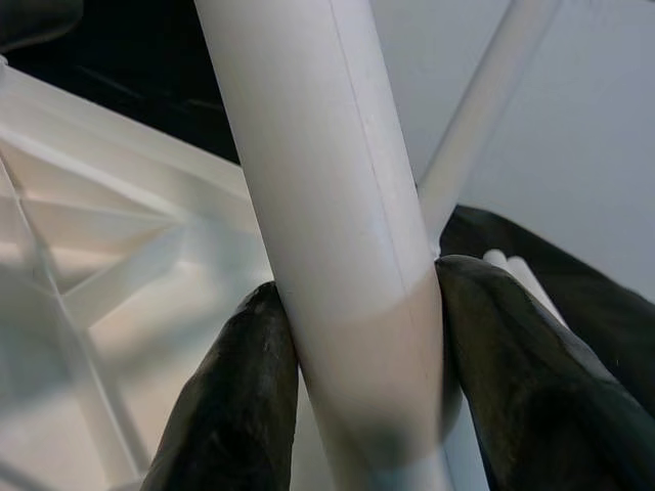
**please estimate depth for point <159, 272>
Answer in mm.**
240 millimeters

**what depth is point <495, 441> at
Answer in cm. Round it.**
7 centimeters

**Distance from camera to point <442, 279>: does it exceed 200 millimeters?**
nope

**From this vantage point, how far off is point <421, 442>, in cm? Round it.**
8 centimeters

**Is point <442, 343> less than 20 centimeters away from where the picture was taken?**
yep

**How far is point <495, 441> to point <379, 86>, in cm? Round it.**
7 centimeters

